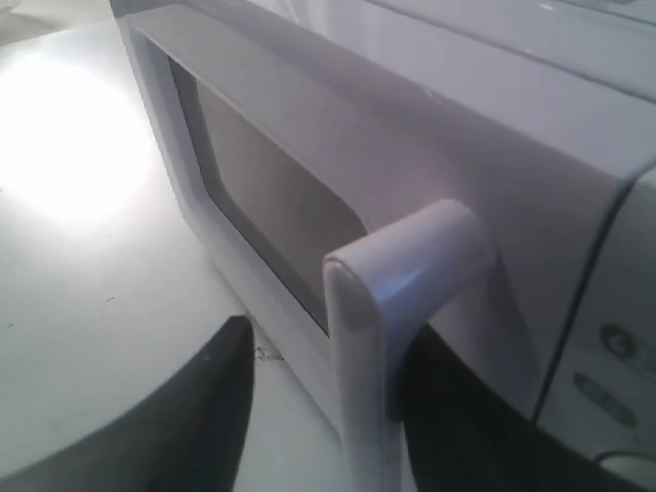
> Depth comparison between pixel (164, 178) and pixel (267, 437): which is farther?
pixel (164, 178)
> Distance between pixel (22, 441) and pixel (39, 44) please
0.635 m
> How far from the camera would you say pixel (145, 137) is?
0.503 m
